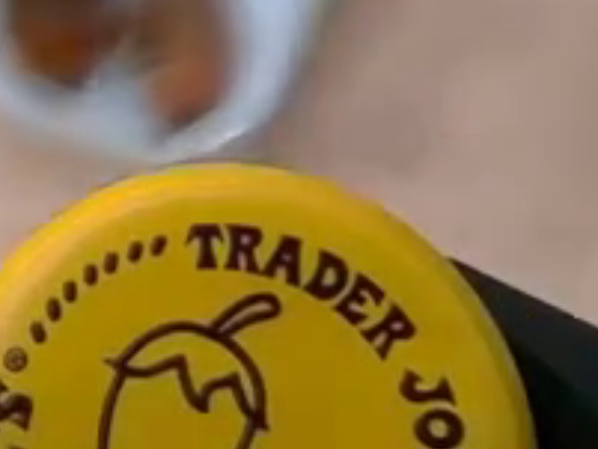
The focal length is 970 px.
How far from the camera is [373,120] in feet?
1.137

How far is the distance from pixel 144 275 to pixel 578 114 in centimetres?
29.5

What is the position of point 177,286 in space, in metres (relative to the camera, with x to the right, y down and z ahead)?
(-0.010, 0.005, 0.076)

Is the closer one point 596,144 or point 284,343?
point 284,343

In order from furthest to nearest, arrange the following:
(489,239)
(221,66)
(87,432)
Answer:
(489,239), (221,66), (87,432)

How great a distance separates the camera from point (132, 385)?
0.075 m

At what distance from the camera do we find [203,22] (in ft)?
0.941

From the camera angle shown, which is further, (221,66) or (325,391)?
(221,66)

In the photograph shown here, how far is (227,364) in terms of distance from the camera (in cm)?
7.6

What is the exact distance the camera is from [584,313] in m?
0.334

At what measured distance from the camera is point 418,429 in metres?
0.077

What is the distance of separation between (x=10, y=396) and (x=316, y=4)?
0.299 metres

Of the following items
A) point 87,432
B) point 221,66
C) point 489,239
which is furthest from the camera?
point 489,239

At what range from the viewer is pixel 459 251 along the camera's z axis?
33.7cm

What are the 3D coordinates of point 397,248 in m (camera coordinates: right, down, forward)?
(0.007, 0.002, 0.079)

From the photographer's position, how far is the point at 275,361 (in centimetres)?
7.7

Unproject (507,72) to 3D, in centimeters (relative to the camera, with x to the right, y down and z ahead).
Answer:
(7.0, -5.3, 35.2)

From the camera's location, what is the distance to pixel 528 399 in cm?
8.5

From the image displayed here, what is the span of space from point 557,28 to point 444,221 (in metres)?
0.081

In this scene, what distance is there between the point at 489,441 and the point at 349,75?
0.922 ft

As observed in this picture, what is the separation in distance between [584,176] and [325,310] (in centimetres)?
28.2

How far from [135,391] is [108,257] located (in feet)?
0.035
